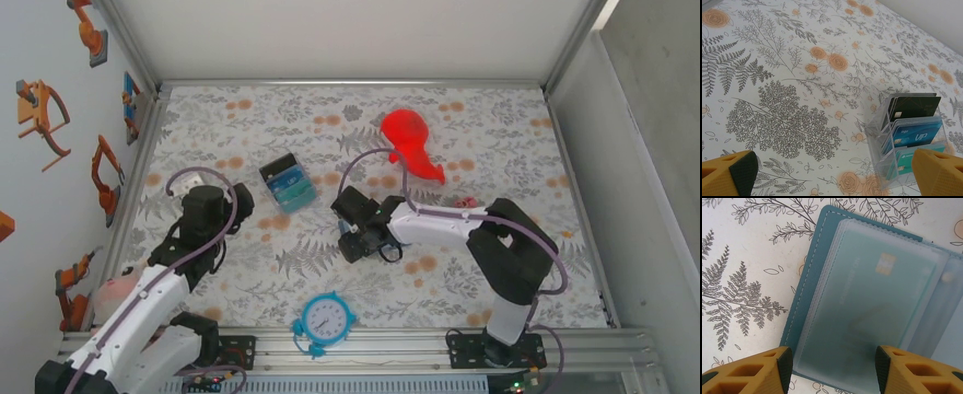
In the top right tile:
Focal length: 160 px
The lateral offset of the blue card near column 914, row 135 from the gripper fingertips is 12 centimetres right.
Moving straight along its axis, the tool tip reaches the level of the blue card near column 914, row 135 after 12 centimetres.
